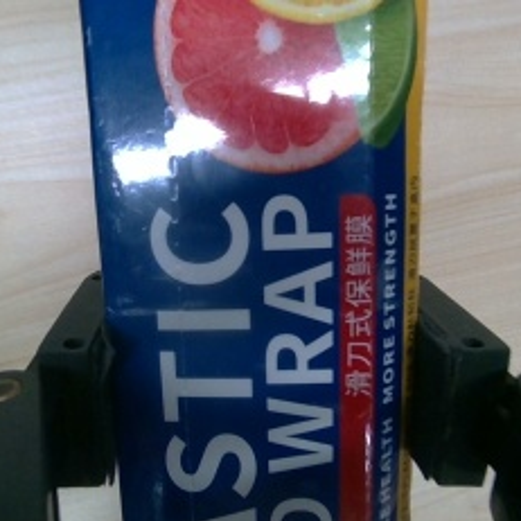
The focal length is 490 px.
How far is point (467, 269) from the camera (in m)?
0.22
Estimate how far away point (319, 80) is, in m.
0.07
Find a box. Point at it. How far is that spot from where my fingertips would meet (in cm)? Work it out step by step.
Where the fingertips would meet: at (247, 303), depth ≈ 11.4 cm
Box: at (255, 95), depth ≈ 6.8 cm
Forward = object depth - fingertip depth = 6.8 - 11.4 = -4.6 cm
Right of the fingertips ≈ -0.3 cm
Down from the fingertips ≈ -3.2 cm
Total distance = √(forward² + right² + down²) = √((-4.6)² + (-0.3)² + (-3.2)²) = 5.6 cm
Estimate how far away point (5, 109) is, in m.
0.19
